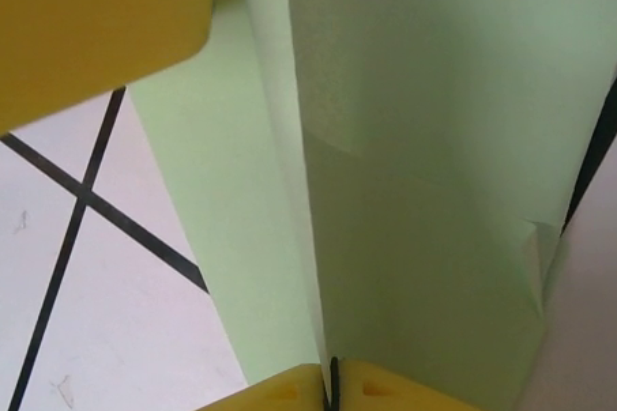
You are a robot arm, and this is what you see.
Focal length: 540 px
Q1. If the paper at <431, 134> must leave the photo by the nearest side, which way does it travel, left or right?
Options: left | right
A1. right

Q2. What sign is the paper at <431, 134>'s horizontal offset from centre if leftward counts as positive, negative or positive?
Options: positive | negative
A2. negative

